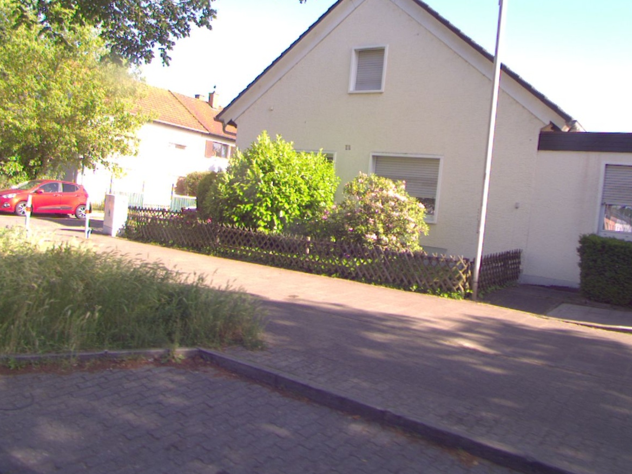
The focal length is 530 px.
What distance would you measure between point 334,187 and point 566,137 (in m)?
5.32

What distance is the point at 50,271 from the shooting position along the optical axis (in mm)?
5570

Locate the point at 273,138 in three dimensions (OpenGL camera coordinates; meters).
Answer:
(-1.15, 2.63, -14.90)

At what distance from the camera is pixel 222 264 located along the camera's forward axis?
10.7 meters

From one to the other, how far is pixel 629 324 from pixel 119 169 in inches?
1085

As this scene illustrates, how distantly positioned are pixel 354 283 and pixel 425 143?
4.26 metres

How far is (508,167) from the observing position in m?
11.1

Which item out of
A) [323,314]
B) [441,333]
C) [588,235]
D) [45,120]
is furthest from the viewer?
[45,120]

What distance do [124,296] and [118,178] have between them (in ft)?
84.8

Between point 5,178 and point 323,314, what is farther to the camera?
point 5,178

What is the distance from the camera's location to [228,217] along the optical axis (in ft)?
39.5

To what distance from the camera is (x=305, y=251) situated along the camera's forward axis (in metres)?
10.6

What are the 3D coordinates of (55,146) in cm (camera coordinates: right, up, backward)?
(-1206, 405, -2576)

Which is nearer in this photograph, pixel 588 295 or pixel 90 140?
pixel 588 295

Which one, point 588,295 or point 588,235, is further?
point 588,235

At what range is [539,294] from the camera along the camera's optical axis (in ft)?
31.4

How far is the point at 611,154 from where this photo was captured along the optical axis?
998 centimetres

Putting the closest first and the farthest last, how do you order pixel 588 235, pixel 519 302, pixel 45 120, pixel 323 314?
pixel 323 314, pixel 519 302, pixel 588 235, pixel 45 120

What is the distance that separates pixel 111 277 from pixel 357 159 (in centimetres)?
858

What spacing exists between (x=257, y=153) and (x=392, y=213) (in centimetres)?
376

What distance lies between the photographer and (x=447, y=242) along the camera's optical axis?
11.9 meters

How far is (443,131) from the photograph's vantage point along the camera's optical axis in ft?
39.3

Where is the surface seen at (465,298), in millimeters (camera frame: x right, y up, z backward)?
(2500, -987, -8741)
